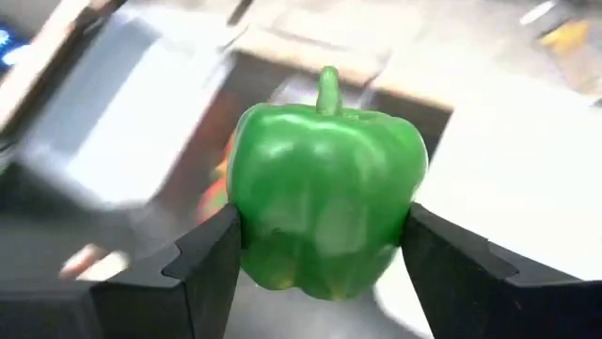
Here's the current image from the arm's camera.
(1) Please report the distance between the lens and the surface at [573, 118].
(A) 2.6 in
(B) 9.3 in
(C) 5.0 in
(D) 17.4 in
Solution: (B)
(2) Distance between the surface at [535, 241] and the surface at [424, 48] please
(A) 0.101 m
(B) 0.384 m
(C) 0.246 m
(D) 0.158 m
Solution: (C)
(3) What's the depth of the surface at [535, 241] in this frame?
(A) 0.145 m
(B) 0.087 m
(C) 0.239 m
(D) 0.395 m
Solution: (C)
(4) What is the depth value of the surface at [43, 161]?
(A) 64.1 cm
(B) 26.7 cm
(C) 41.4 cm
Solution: (C)
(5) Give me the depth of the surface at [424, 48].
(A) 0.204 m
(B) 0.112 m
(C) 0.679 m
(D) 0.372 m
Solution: (D)
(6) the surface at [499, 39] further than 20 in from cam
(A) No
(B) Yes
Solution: (A)
